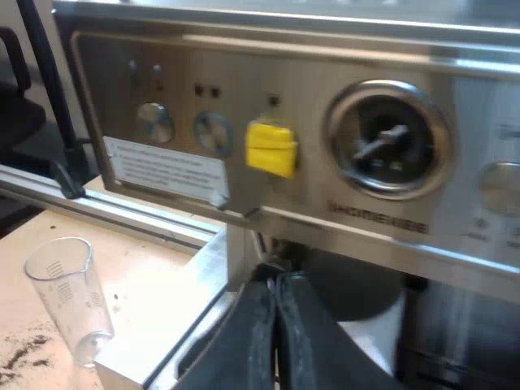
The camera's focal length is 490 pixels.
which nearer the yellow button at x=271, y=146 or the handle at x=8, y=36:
yellow button
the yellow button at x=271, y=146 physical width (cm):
2.2
